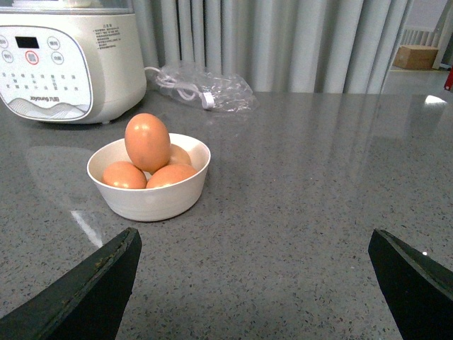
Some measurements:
To drag the white egg cooker @ (71, 61) toward the middle of the image, which side of it do you hold, right or left?
right

For a person standing where the camera is and facing the same way, which hand, right or left, is nearer to the white egg cooker @ (71, 61)?
left

